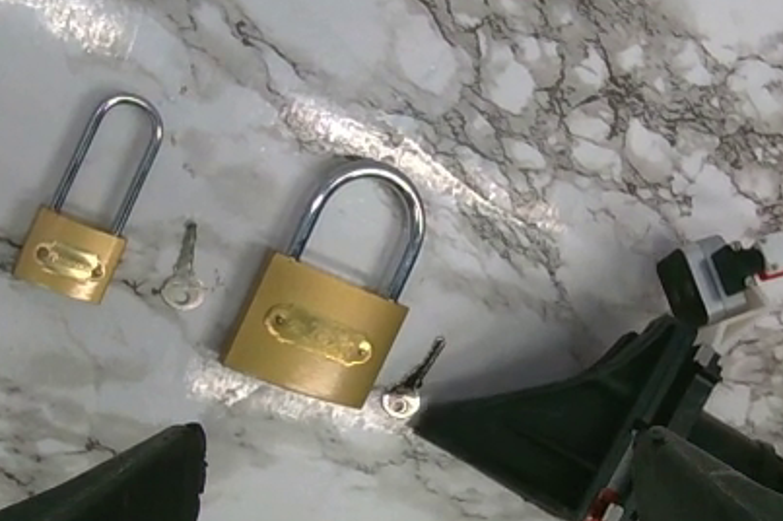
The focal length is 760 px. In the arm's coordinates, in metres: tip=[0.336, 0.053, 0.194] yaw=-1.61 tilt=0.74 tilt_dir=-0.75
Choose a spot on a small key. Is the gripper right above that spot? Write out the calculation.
Small key: pixel (181, 292)
Going straight down, the gripper lands at: (199, 259)
Error right in the picture ≈ -0.009 m
Error up in the picture ≈ -0.012 m
Picture right, in the arm's axes = (cos(yaw), sin(yaw)) = (cos(-1.61), sin(-1.61)) = (-0.039, -0.999)
Picture up, in the arm's axes = (-sin(yaw), cos(yaw)) = (0.999, -0.039)
Move = error right × picture right + error up × picture up = -0.009 × (-0.039, -0.999) + (-0.012) × (0.999, -0.039) = (-0.012, 0.009) m
Target = tip + move = (0.336, 0.053) + (-0.012, 0.009) = (0.324, 0.062) m
Distance to move = √((-0.012)² + 0.009²) = 0.015 m
Lined up (within 0.02 m)? 0.015 < 0.02, so yes
